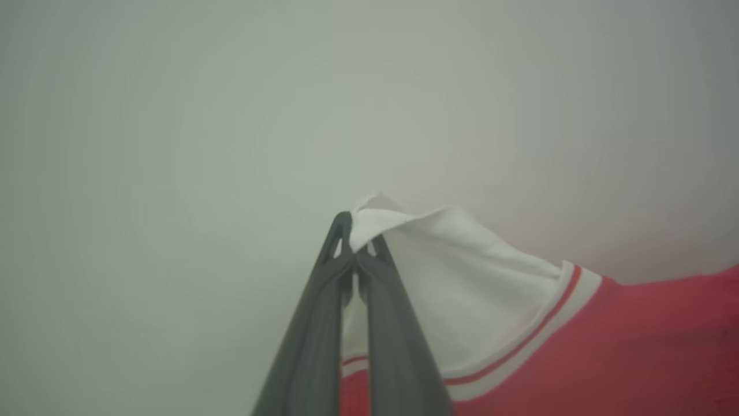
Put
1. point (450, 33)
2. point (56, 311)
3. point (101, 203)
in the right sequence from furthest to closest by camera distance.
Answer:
1. point (56, 311)
2. point (101, 203)
3. point (450, 33)

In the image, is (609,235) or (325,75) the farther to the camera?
(609,235)

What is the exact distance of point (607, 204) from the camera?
0.21 m

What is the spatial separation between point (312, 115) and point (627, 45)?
21.9cm

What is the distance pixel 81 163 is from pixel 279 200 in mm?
143

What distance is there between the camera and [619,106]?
19.2 centimetres

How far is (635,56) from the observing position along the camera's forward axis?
18.4 cm

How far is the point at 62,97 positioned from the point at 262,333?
0.731 feet

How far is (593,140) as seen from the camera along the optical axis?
197 millimetres

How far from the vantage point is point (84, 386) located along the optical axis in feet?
0.84

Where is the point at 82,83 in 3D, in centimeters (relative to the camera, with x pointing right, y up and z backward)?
(-18.7, 7.6, -17.8)

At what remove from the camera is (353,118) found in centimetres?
19.2

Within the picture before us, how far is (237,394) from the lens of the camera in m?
0.26

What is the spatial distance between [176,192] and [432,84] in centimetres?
19.5

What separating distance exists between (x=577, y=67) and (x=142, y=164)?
0.31m

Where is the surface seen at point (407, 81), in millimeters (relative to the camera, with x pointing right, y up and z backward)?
(27, 77, -186)

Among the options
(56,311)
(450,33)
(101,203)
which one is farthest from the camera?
(56,311)

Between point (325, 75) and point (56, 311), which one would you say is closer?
point (325, 75)

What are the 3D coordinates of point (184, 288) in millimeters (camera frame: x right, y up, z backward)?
(-147, -73, -225)

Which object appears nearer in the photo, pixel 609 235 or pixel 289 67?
pixel 289 67

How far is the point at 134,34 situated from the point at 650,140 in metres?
0.36

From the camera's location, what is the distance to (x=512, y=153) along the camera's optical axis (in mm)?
198

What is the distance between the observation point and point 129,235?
21.2cm
